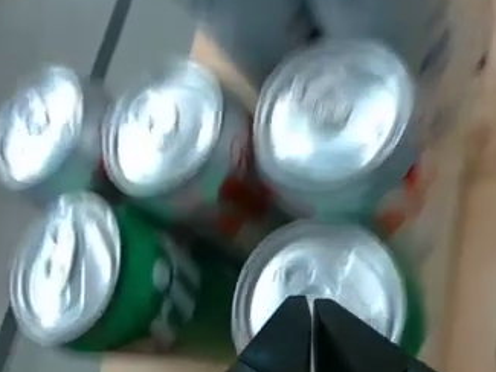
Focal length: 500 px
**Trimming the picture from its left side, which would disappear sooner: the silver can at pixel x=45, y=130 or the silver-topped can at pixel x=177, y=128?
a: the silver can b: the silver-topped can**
a: the silver can

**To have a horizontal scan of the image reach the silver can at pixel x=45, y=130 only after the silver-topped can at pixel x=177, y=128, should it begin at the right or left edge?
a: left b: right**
b: right

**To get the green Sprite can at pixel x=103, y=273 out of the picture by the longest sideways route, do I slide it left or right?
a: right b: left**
a: right

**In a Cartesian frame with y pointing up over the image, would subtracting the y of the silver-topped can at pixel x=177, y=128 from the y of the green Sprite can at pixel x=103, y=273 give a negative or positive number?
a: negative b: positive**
a: negative

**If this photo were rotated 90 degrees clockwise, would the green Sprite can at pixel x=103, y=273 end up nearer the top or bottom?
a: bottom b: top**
b: top

